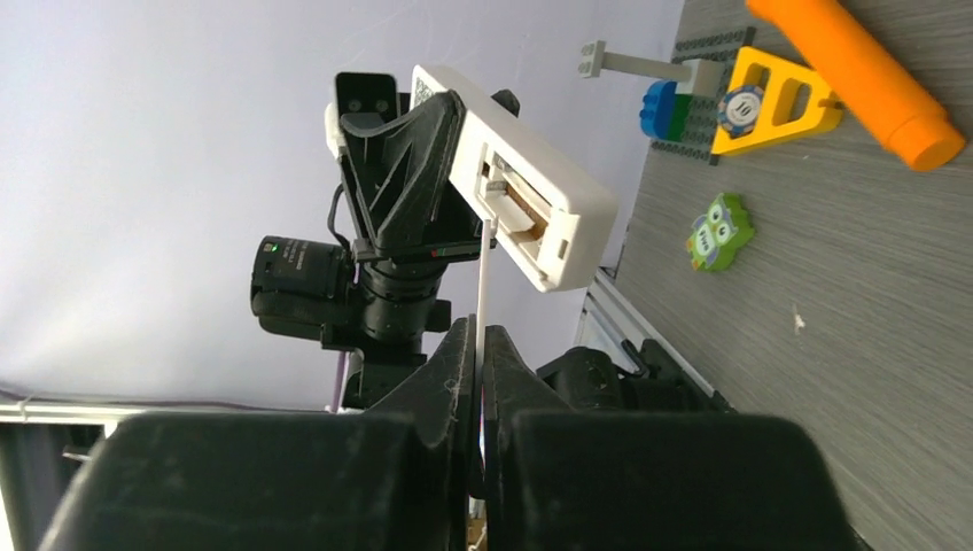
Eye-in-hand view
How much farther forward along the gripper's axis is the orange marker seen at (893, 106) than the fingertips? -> About 177 mm, forward only.
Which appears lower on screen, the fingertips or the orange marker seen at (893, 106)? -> In the shot, the fingertips appear lower than the orange marker seen at (893, 106).
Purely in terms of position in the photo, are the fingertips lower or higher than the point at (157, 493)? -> In the photo, the fingertips appear higher than the point at (157, 493).
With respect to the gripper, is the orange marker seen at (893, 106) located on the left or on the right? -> Right, that's it.
